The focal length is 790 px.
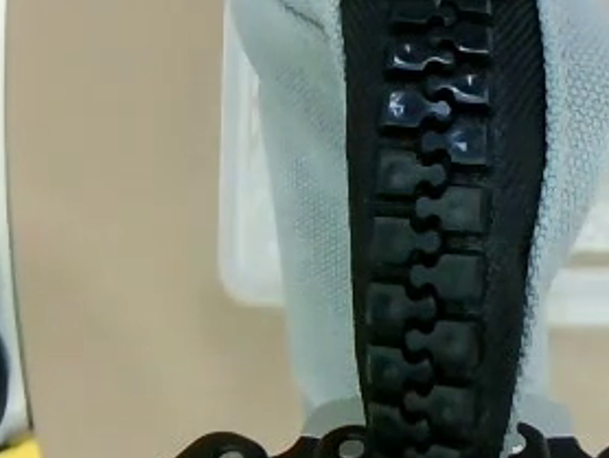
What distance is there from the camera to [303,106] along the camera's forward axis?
0.127 m

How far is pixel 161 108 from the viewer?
285mm

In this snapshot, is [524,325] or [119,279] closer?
[524,325]

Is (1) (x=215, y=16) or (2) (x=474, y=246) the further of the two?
(1) (x=215, y=16)

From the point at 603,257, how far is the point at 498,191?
174mm

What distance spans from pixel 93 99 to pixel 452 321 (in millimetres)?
227

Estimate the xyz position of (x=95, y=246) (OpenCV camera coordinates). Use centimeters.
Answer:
(-8.1, 0.8, 30.3)

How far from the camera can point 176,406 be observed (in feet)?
1.058

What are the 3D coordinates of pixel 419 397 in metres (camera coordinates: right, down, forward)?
(0.013, 0.019, 0.089)

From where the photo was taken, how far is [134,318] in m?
0.311

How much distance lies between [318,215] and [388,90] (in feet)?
0.151

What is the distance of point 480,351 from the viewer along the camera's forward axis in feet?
0.285

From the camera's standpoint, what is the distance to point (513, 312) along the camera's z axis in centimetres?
8.9

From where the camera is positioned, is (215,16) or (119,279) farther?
(119,279)

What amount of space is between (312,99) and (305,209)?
20mm

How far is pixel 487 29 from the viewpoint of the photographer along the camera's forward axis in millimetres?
88

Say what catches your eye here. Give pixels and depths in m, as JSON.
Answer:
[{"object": "pouch bag", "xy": [434, 226], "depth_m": 0.086}]

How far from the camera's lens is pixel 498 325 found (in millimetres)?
88
